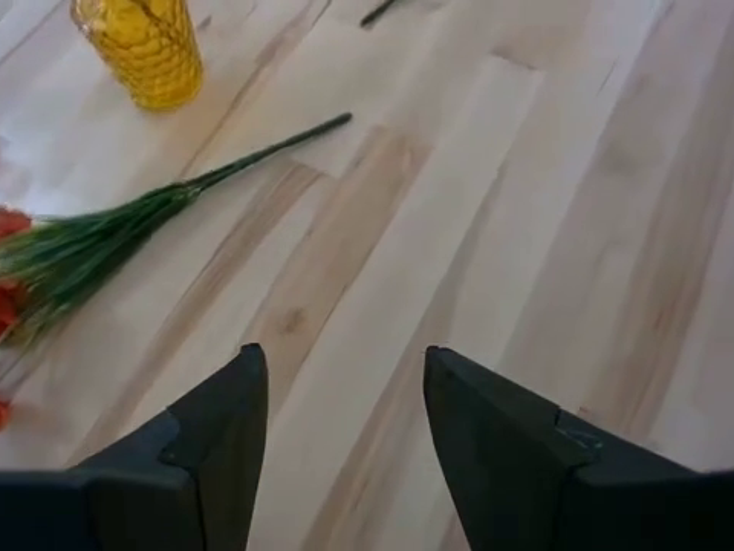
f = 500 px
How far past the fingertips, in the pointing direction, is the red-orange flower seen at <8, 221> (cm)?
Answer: Estimated 22.1 cm.
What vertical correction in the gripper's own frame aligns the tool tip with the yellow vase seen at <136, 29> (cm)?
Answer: The gripper should go 9.8 cm up.
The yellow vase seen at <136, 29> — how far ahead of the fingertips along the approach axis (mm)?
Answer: About 250 mm.
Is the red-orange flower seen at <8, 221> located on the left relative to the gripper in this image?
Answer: Yes.
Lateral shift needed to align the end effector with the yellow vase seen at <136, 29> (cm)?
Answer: 11.6 cm to the left, more or less.
